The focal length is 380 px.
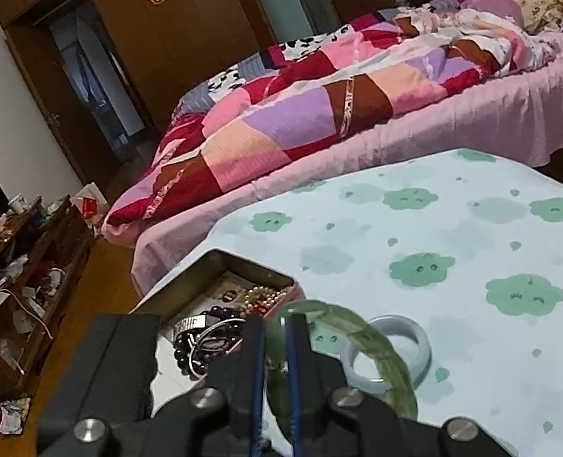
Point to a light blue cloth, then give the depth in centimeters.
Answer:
(526, 363), 21.6 centimeters

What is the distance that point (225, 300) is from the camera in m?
0.41

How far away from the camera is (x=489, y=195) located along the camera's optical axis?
374mm

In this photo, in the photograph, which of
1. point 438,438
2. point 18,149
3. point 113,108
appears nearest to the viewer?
point 438,438

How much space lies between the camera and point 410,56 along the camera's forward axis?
3.737 ft

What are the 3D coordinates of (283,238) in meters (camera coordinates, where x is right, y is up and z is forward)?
(0.003, -0.013, 0.472)

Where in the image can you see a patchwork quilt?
[342,99]

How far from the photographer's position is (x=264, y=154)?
102.1 centimetres

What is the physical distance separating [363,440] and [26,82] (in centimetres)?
373.9

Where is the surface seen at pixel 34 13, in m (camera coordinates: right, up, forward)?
(-2.432, 2.156, 2.662)

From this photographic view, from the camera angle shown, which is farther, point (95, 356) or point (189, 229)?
point (189, 229)

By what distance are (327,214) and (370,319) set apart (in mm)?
201

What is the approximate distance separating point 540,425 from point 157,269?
1.01 metres

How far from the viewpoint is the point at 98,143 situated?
143.69 inches

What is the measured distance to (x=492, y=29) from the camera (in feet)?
3.57

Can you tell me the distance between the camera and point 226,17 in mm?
2913

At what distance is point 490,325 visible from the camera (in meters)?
0.26

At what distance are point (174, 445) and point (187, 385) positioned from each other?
29.2cm

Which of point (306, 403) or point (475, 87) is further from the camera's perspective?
point (475, 87)
